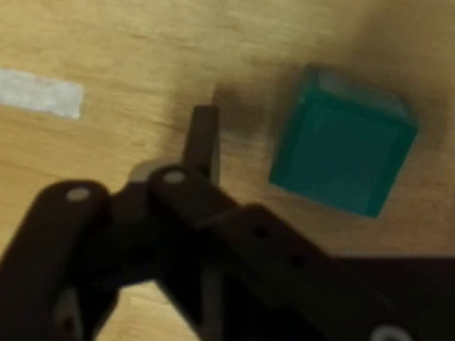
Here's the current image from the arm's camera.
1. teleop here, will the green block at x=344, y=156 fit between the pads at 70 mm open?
Yes.
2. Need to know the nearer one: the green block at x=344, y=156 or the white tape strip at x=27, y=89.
The green block.
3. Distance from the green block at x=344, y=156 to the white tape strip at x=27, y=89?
Around 109 mm.
